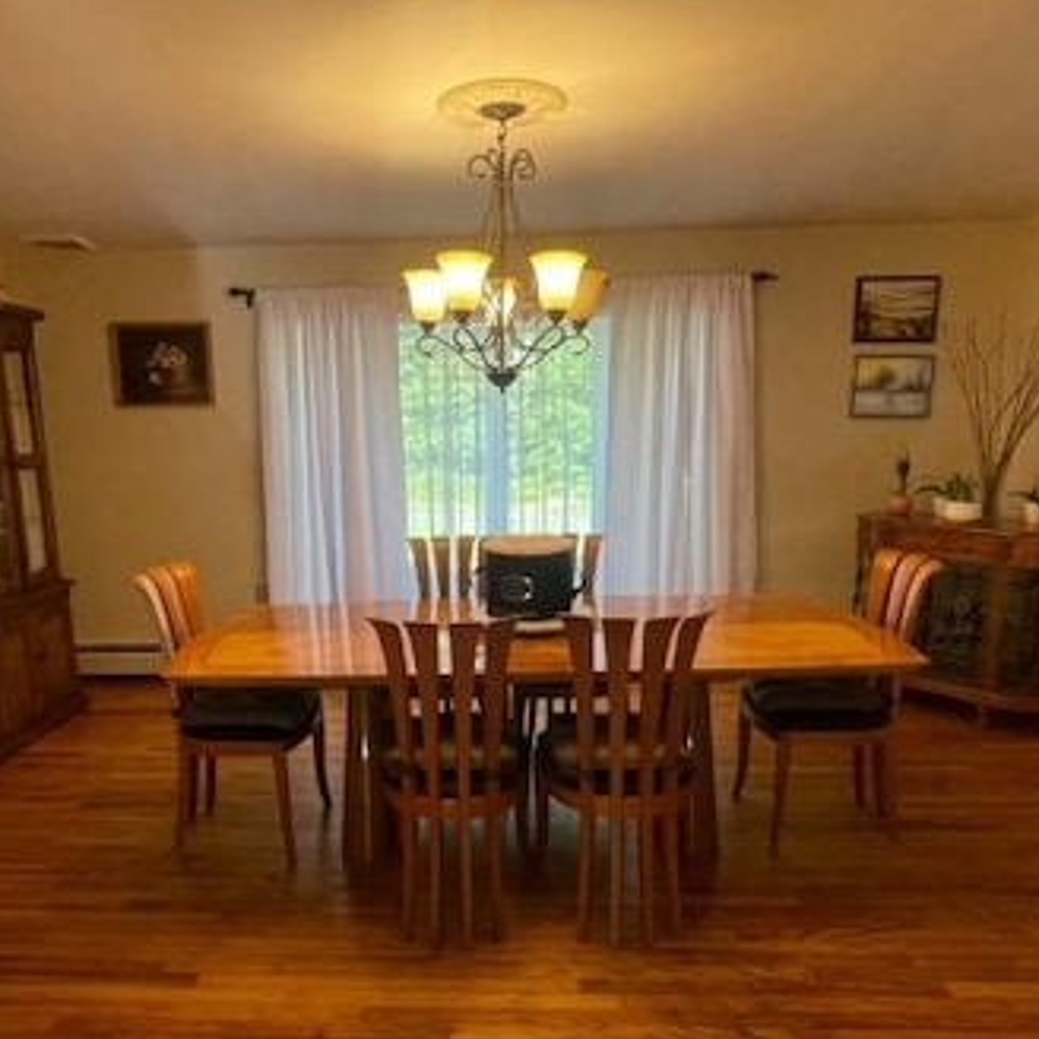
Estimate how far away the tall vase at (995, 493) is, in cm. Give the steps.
Edges: (994, 459), (994, 522)
True size ≈ 30.2 cm
Size in pixels = 522 - 459 = 63 px
Focal length ≈ 830 px
Distance = focal length × true size / size in pixels = 830 × 30.2 / 63 = 397.9 cm
